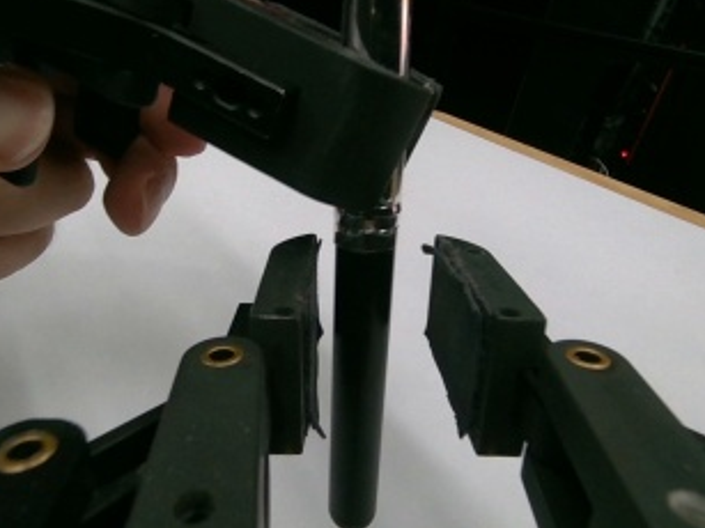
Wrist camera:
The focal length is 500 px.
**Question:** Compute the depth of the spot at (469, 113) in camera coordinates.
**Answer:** The camera is 152.1 centimetres from the spot at (469, 113).

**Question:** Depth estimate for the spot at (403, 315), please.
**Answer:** 25.1 centimetres or so.

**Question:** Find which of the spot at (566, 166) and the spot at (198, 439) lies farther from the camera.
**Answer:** Looks like the spot at (566, 166).

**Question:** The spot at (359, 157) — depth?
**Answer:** Approximately 8.3 centimetres.

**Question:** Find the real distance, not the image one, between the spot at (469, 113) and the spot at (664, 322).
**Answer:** They're about 134.8 centimetres apart.

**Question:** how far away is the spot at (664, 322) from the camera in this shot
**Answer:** Depth: 27.8 centimetres.

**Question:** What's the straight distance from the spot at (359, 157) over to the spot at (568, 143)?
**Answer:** They're about 164.9 centimetres apart.

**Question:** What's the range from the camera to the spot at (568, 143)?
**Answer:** Close to 155.1 centimetres.

